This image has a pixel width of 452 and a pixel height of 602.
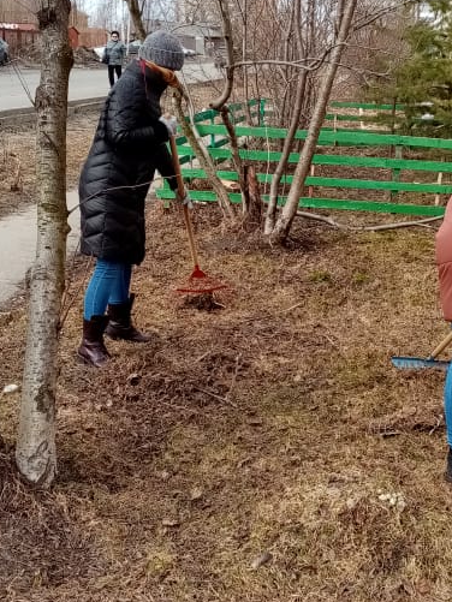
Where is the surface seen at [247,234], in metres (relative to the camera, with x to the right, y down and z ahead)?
(0.20, -0.62, 7.64)

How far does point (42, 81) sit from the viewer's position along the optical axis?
280 centimetres

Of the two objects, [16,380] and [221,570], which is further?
[16,380]

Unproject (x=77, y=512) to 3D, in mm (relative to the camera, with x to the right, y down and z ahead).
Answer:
(-536, 769, 3072)

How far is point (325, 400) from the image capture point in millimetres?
4281

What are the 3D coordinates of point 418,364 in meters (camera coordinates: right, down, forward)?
(1.10, 0.36, 4.64)

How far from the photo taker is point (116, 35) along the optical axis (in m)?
13.7

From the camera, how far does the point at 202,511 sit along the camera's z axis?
3.21 meters

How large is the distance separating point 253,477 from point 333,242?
4.72 meters

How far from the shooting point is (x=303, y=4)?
8.00 m

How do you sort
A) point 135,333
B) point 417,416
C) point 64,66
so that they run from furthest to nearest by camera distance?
point 135,333
point 417,416
point 64,66

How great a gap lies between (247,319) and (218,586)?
294 cm

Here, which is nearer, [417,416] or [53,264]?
[53,264]

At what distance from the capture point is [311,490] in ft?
10.3

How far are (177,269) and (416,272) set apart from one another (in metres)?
2.03

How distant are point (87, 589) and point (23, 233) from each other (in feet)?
18.8

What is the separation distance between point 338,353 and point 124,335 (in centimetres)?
129

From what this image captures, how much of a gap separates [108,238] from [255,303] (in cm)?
178

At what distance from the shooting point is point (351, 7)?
254 inches

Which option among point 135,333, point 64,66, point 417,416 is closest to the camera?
point 64,66

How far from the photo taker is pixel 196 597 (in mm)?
2720

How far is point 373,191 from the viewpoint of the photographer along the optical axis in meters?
10.5
